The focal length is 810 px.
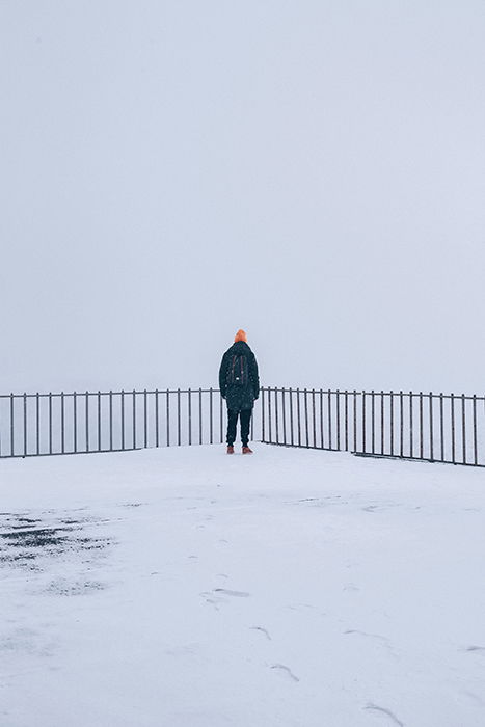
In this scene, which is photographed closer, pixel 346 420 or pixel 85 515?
pixel 85 515

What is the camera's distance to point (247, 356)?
45.3 ft

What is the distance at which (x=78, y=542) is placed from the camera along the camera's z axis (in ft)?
21.8

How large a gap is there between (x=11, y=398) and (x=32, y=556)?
8.17 m

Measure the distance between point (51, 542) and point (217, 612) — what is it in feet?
8.35

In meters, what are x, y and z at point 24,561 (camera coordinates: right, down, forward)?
(-1.62, 1.47, 5.98)

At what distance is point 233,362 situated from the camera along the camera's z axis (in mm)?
13797

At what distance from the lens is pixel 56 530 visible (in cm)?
721

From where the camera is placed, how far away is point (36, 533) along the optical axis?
23.3 feet

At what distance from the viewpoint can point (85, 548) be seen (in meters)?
6.38

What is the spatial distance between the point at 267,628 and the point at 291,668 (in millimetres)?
580

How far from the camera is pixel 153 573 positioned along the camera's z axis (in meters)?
5.50

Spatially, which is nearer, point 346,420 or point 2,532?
point 2,532

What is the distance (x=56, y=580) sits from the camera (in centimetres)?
539

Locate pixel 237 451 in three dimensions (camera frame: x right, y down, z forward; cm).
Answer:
(-9, 159, 1461)

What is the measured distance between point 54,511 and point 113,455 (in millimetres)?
6075

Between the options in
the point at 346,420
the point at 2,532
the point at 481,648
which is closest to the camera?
the point at 481,648

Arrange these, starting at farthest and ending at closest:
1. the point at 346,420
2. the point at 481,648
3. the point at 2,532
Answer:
the point at 346,420 > the point at 2,532 > the point at 481,648

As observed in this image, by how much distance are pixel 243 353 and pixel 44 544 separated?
7559 millimetres

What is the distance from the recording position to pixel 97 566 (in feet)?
18.9

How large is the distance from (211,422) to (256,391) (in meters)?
1.66

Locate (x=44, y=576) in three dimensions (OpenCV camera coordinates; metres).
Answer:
(-1.35, 1.45, 5.48)
